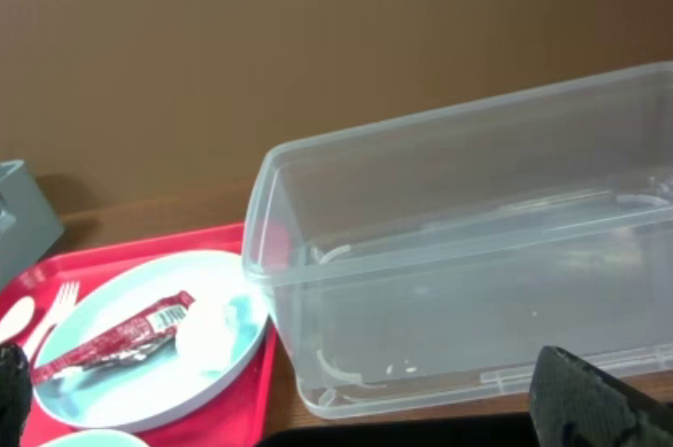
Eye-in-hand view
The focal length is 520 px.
(1) Would turning the camera right reduce the error in centring the red plastic serving tray @ (208, 439)?
Options: yes | no
Solution: no
(2) After the wrist spins the camera 180 degrees about its viewing axis, where does the white fork @ (65, 301) appear, left or right?
Options: right | left
Solution: right
(3) If this photo were printed and then turned round through a half circle, which side would the plate @ (129, 397) be on, right or left?
Options: right | left
Solution: right
(4) If the white fork @ (65, 301) must leave the photo by the nearest side, which way does it travel, right or left?
Options: left | right
Solution: left
